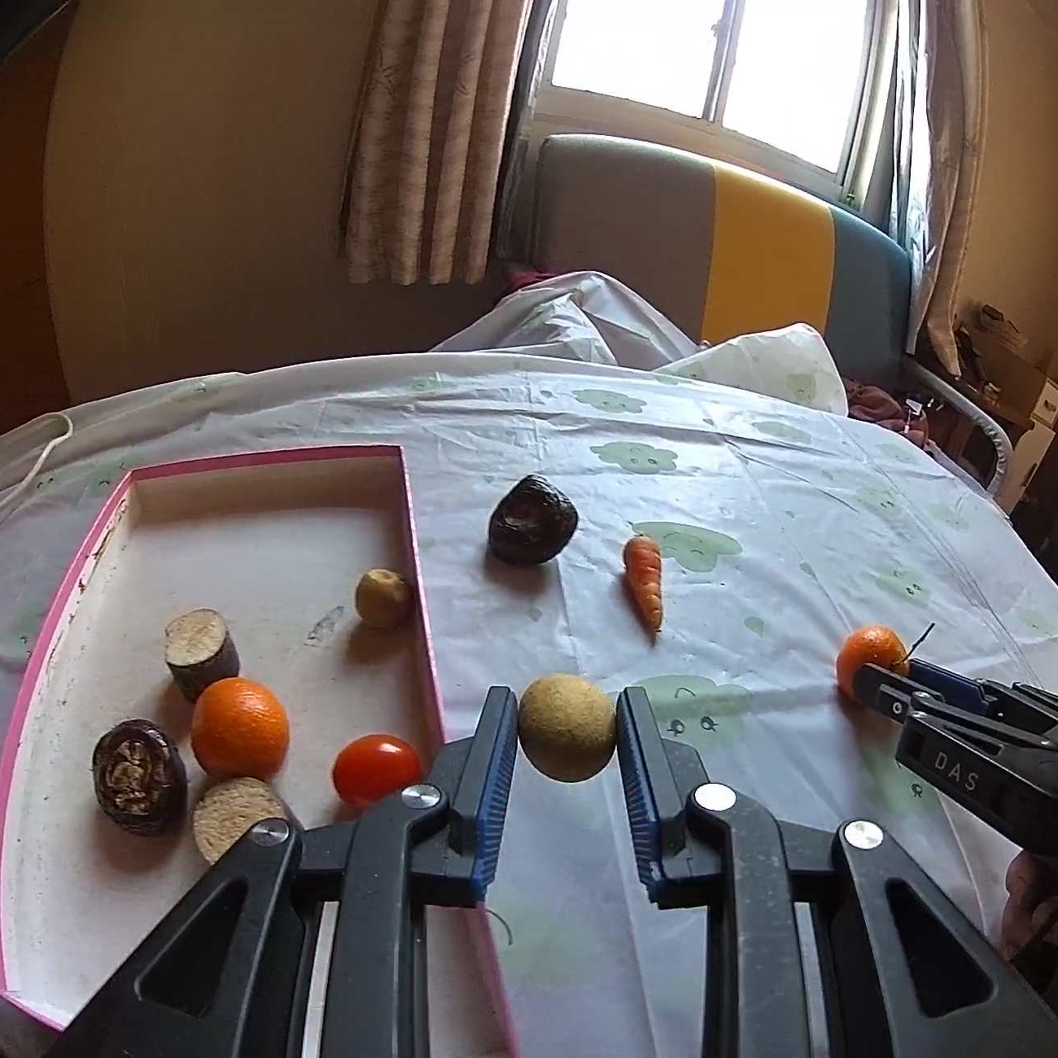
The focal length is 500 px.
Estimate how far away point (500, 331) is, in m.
0.706
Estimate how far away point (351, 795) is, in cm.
13.9
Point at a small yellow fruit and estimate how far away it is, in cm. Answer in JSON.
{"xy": [384, 596], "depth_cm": 20.2}
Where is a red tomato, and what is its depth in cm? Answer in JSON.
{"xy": [376, 769], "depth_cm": 14.3}
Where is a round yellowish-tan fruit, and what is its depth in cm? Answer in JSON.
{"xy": [567, 726], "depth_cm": 11.2}
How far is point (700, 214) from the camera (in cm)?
88.5
